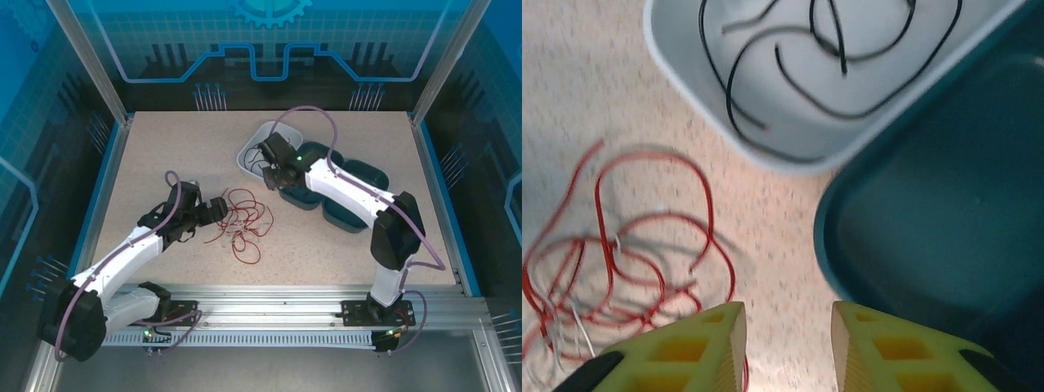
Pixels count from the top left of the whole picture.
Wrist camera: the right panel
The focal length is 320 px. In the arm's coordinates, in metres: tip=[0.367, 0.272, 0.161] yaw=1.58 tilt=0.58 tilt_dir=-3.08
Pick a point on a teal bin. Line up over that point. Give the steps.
Teal bin: at (930, 204)
Spot straight below the gripper: (794, 269)
Gap right in the image ≈ 0.100 m
Gap up in the image ≈ 0.046 m
Image right, in the arm's axes = (cos(yaw), sin(yaw)) = (cos(1.58), sin(1.58)) = (-0.009, 1.000)
Image up, in the arm's axes = (-sin(yaw), cos(yaw)) = (-1.000, -0.009)
Move = gap right × image right + gap up × image up = 0.100 × (-0.009, 1.000) + 0.046 × (-1.000, -0.009) = (-0.047, 0.100) m
Target = tip + move = (0.367, 0.272) + (-0.047, 0.100) = (0.320, 0.372) m
Length of the move = √((-0.047)² + 0.100²) = 0.110 m
Already lined up (within 0.02 m)? 0.110 ≥ 0.02, so no
